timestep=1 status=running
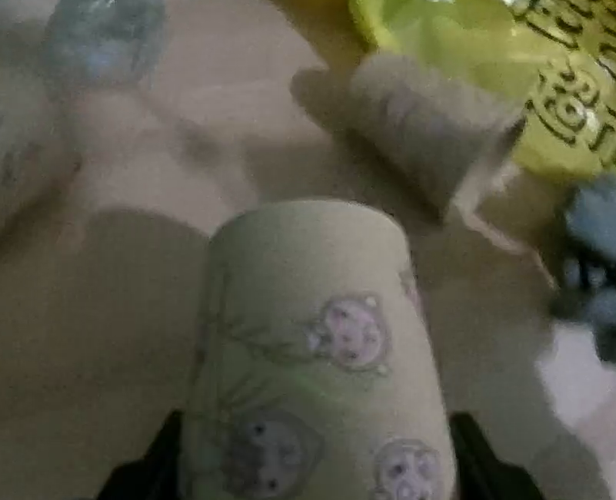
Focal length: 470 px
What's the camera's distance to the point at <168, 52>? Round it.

27 cm

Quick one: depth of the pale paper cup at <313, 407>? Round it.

8 cm

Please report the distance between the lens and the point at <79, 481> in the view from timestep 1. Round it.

14 cm

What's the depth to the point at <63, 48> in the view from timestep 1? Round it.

23 cm

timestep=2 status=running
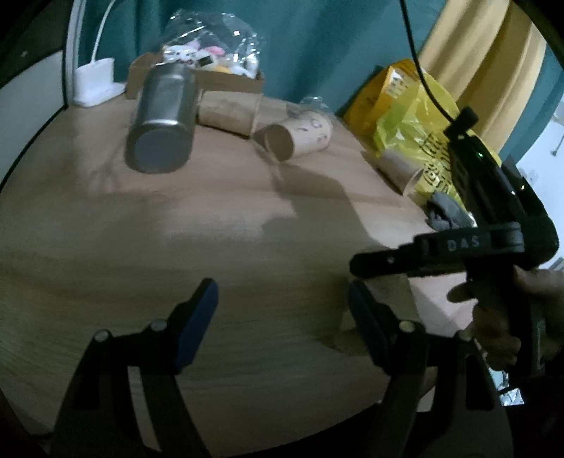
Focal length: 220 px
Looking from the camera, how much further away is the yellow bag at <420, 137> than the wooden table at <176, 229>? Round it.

21 cm

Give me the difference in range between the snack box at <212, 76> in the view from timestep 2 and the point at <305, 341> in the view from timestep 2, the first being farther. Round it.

13 cm

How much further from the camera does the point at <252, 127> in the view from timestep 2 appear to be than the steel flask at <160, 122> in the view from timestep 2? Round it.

12 cm

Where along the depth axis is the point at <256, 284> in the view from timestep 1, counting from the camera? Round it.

9 cm

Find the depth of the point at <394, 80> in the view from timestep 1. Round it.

22 cm

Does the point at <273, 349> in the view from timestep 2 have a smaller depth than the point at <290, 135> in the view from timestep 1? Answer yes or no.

yes

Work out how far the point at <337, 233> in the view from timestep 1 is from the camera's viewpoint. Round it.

10 cm

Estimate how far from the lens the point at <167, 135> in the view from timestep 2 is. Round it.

16 cm

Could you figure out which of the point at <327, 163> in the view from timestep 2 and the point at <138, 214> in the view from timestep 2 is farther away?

the point at <327, 163> in the view from timestep 2

